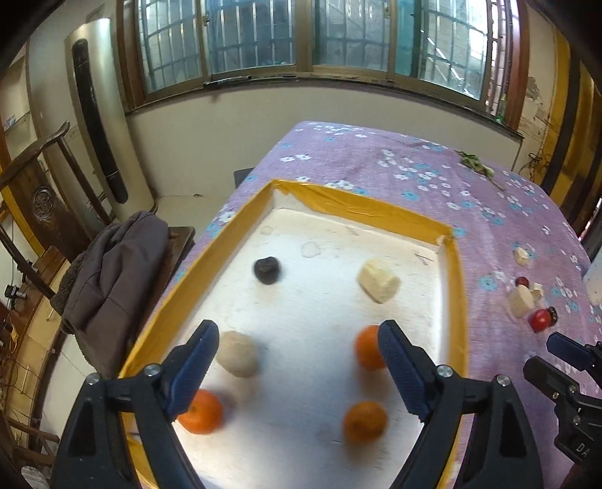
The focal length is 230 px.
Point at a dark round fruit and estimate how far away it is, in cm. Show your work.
Location: (266, 269)
Edges: (264, 258), (271, 283)
Apparent size = √((271 − 264)² + (283 − 258)²) = 26 px
True size ≈ 2.4 cm
Depth = focal length × true size ÷ apparent size = 230 × 2.4 ÷ 26 = 21.2 cm
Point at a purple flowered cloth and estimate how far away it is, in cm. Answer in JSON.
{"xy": [418, 175], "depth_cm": 38.6}
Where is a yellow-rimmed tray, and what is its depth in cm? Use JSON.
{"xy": [281, 437], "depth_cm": 12.9}
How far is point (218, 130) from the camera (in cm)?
123.2
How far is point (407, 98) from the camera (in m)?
0.885
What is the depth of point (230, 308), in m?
0.198
